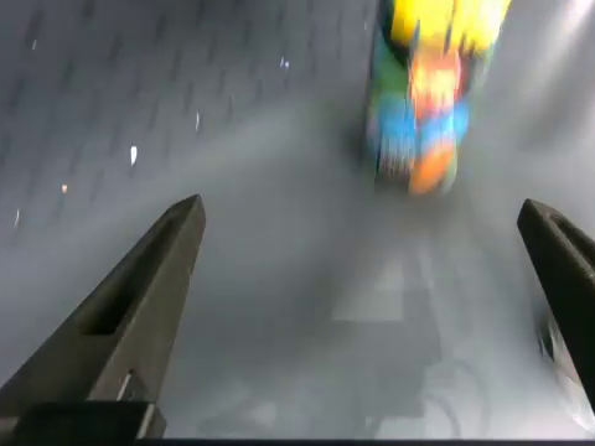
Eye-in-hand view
Question: Is the surface at 291,379 further away from the camera than the surface at 4,260? Yes or no?
Answer: no

Question: Depth to the surface at 57,172, please. Roughly is fine.
Answer: ~26 cm

Question: Find the distance between the surface at 491,160 and the camera. Roughly is fine.
Answer: ~26 cm

Question: So is the surface at 508,190 further from the camera than 10 cm, would you say? Yes or no?
Answer: yes

